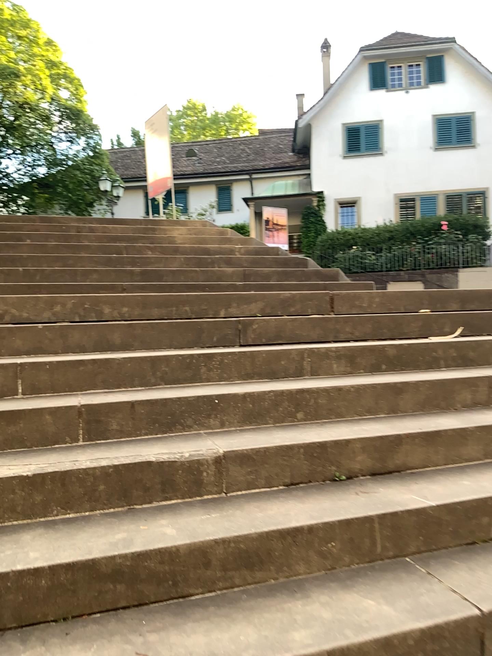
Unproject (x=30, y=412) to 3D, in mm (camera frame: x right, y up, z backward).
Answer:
(-832, -356, -2135)

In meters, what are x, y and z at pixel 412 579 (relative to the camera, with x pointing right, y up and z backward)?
(0.45, -0.70, -1.49)

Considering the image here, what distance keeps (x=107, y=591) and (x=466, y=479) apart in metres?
1.21

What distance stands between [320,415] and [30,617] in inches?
49.8

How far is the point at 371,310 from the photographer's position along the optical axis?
331 centimetres

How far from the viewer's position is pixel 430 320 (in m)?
3.25

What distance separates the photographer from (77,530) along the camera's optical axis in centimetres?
154

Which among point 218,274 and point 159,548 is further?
point 218,274

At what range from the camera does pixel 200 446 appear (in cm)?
194

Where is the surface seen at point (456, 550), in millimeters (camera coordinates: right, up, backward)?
(649, -707, -1690)

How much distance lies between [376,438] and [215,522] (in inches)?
29.3

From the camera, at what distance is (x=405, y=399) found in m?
2.34

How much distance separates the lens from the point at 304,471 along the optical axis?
194cm

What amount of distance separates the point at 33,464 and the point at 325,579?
96 centimetres

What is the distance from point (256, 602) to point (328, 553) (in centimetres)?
28

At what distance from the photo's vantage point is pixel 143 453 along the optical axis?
73.4 inches

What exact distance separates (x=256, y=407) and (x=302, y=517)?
29.2 inches

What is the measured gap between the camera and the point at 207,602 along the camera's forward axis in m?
1.42

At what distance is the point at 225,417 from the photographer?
2.24 metres
